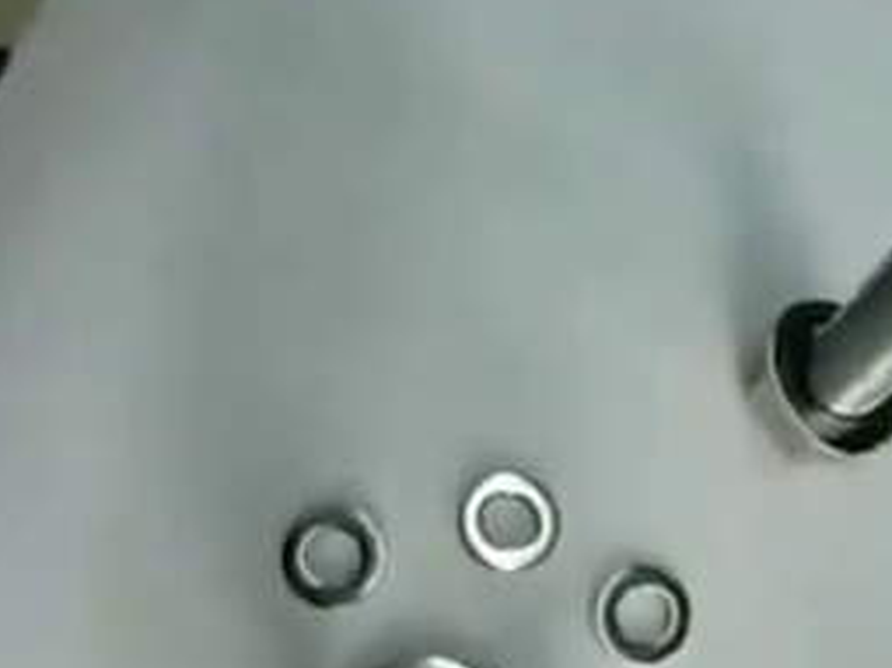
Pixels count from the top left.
[request] Rotate the picture 90 degrees clockwise. Does the small washer seen at column 505, row 487 end up above or below the large bolt seen at column 841, row 358?
[reply] above
[request] If I poke the large bolt seen at column 841, row 358 on its left side, will it slide toward the centre of the photo?
[reply] no
[request] In image coordinates where y increases downward, which object has the smaller y value: the small washer seen at column 505, row 487 or the large bolt seen at column 841, row 358?
[reply] the large bolt
